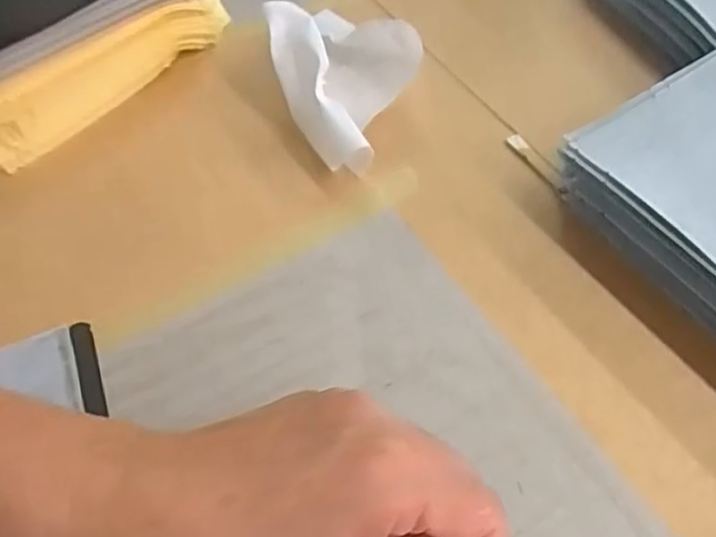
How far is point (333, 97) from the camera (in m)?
0.39
